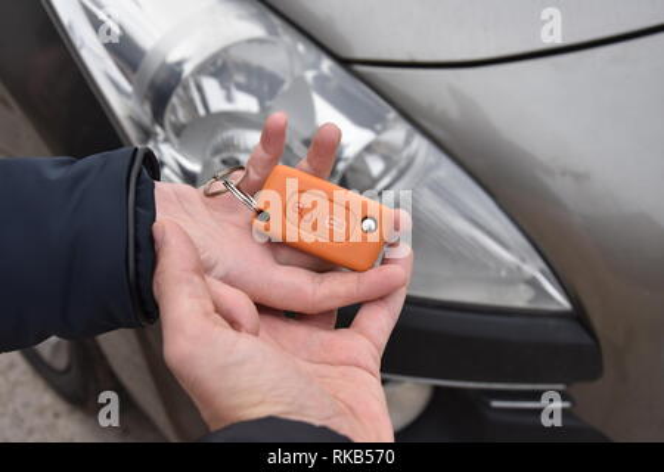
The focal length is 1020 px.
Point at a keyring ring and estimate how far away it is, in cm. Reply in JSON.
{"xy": [223, 179], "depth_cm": 52.7}
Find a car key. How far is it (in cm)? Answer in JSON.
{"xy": [315, 216], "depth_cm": 52.3}
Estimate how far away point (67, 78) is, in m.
0.526
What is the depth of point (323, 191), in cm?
51.7
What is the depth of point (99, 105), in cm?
52.2
